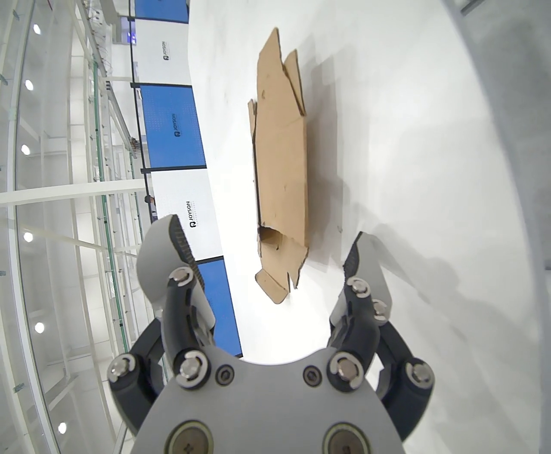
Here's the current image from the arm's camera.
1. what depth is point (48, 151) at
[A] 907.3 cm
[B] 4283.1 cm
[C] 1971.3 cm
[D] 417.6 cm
[D]
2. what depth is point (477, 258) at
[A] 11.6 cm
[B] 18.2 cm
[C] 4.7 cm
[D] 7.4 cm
[D]
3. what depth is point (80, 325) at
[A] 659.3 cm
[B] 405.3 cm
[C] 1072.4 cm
[B]
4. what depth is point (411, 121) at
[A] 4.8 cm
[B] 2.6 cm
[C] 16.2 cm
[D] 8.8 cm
[D]
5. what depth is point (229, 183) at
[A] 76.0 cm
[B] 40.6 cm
[B]
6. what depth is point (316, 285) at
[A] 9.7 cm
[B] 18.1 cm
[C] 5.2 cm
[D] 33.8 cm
[B]
